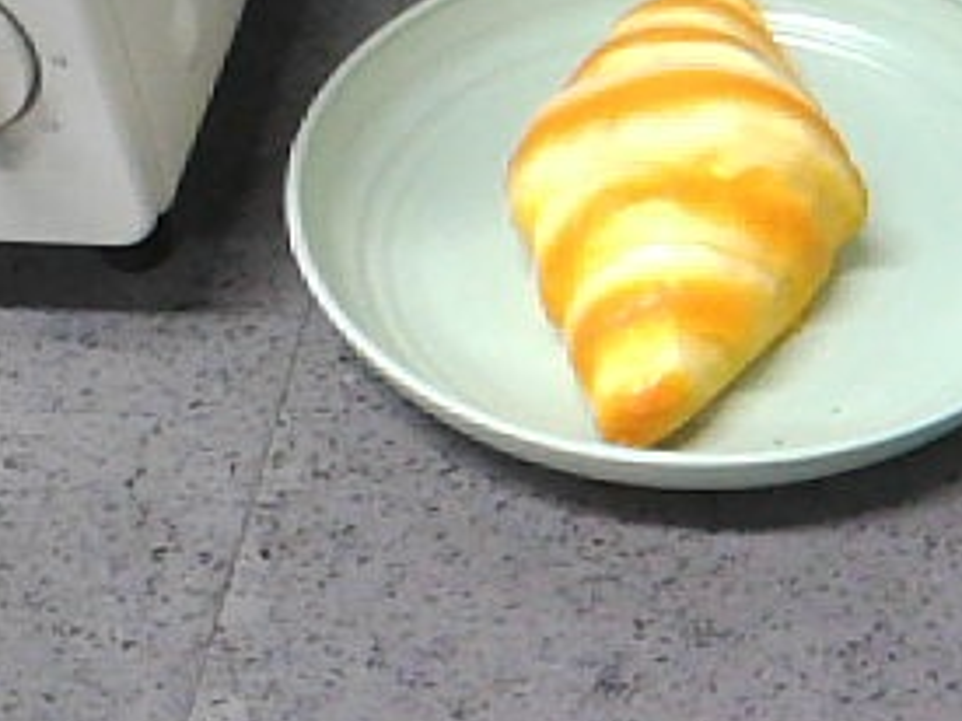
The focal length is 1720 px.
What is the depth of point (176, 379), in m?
0.405
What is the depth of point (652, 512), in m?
0.377
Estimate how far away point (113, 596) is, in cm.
36.3
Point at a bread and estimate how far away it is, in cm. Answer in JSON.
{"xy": [687, 197], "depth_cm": 37.6}
